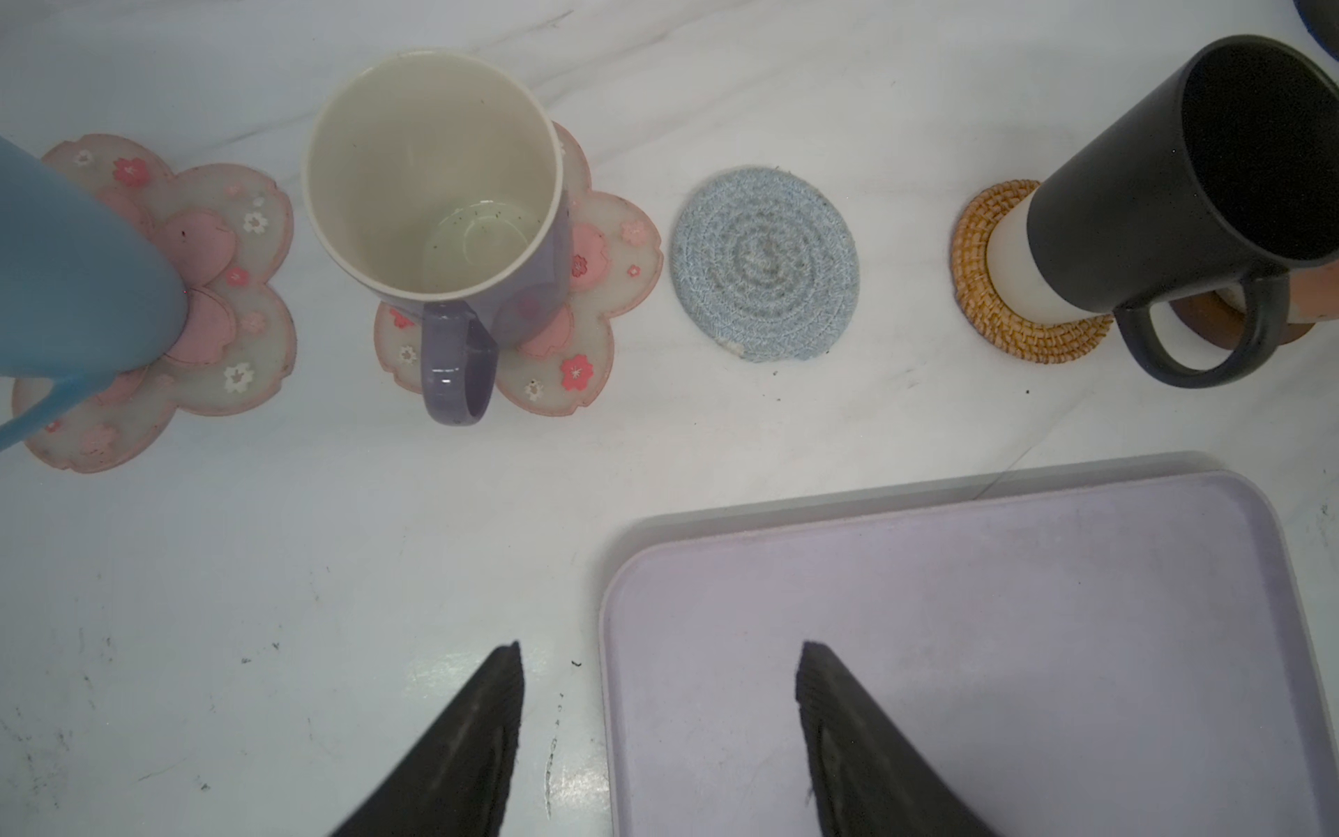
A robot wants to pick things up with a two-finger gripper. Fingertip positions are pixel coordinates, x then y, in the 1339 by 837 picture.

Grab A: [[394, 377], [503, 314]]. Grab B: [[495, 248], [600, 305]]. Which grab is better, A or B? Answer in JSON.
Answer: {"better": "B", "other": "finger_hits_object"}

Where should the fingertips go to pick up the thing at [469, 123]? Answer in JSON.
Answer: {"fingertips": [[386, 338], [594, 234]]}

